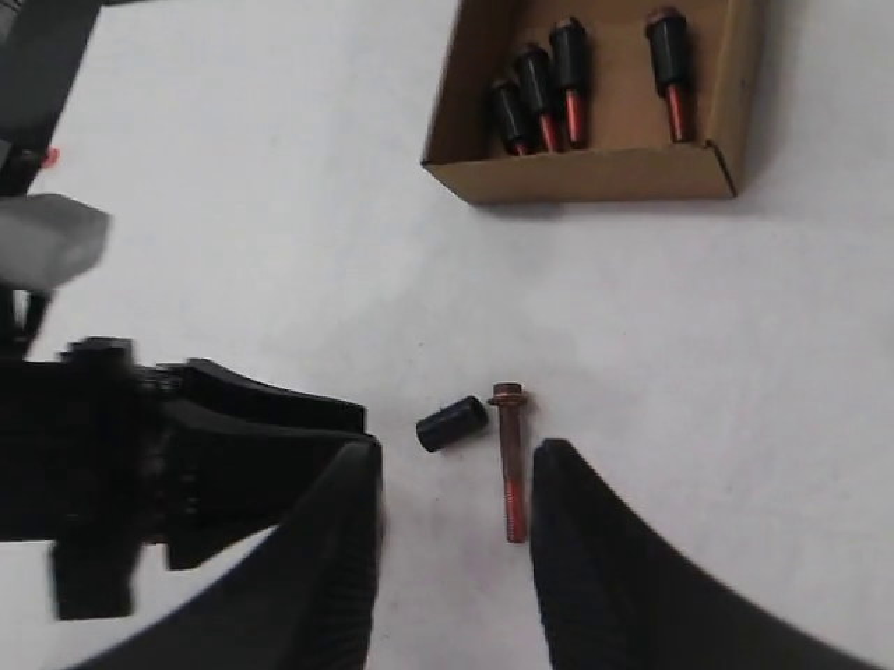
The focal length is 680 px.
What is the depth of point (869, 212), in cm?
29.0
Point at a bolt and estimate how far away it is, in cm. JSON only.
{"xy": [510, 397], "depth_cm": 33.4}
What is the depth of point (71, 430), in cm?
19.6
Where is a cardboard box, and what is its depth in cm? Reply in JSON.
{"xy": [632, 161], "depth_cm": 30.5}
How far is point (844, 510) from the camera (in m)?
0.265
